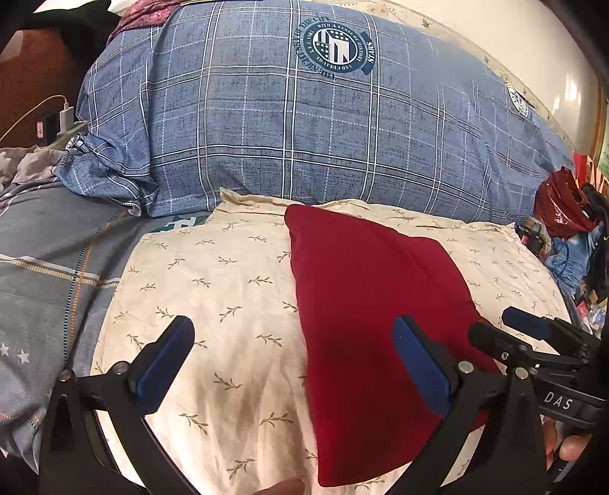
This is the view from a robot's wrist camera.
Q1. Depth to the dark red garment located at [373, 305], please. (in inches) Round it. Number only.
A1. 7

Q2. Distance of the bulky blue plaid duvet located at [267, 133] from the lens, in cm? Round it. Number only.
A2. 36

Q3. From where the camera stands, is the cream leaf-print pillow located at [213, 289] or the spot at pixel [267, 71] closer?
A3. cream leaf-print pillow located at [213, 289]

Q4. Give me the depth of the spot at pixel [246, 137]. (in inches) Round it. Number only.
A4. 14

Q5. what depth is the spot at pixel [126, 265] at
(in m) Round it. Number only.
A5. 0.27

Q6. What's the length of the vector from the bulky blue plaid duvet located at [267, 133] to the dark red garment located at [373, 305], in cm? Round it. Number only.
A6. 32

